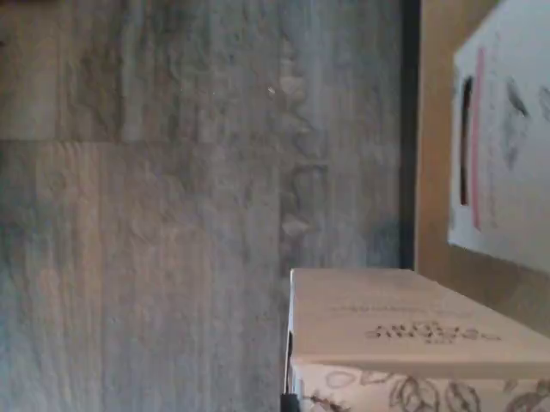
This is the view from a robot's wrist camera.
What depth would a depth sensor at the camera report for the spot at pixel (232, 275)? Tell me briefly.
It's about 414 millimetres away.
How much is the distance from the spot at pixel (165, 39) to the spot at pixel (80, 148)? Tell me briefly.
That's roughly 109 millimetres.
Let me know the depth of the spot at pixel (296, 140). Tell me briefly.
Somewhere near 409 millimetres.
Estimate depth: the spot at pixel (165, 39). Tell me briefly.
I'd estimate 409 millimetres.
